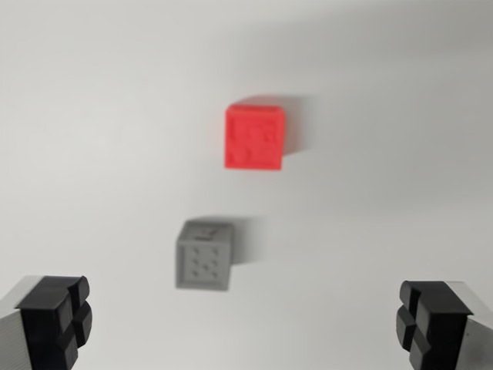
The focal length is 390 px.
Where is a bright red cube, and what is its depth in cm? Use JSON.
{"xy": [254, 126], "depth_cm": 35.6}
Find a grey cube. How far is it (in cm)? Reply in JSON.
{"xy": [204, 244], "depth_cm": 38.7}
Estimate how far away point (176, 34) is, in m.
0.380
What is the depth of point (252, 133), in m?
0.358
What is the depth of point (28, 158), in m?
0.418
